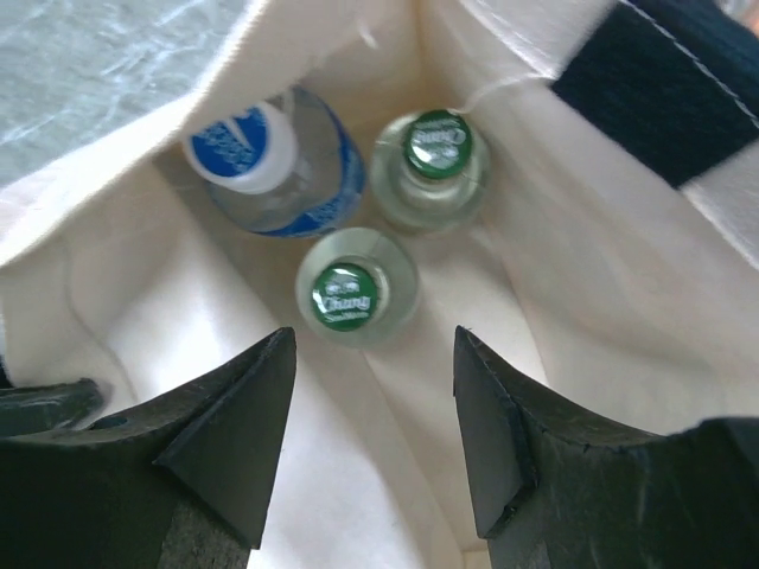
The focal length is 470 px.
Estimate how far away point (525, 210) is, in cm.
24.7
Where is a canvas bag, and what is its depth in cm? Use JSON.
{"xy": [133, 291], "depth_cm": 16.8}
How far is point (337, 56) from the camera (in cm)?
12.8
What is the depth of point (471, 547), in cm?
35.1
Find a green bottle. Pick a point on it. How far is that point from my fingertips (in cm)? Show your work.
Where the fingertips would meet: pixel (372, 340), depth: about 14.9 cm
Green bottle: pixel (431, 160), depth: about 17.9 cm
Ahead = object depth - fingertip depth = 17.9 - 14.9 = 3.0 cm
Right of the fingertips: about 2.2 cm
Down from the fingertips: about -6.5 cm
Straight-line distance = sqrt(ahead^2 + right^2 + down^2) = sqrt(3.0^2 + 2.2^2 + (-6.5)^2) = 7.5 cm
